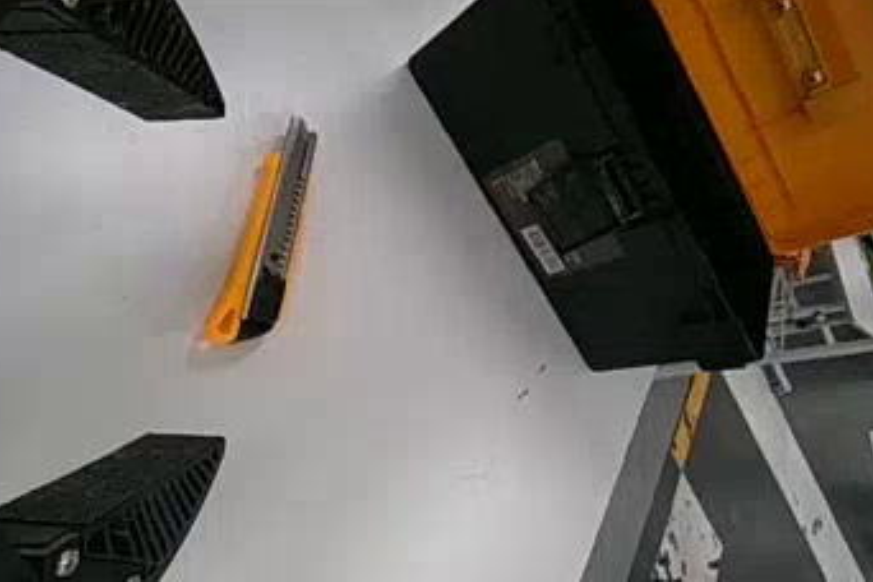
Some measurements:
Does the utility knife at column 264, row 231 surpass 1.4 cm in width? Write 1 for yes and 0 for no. 1
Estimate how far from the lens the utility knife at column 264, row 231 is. I'd say 306 mm.
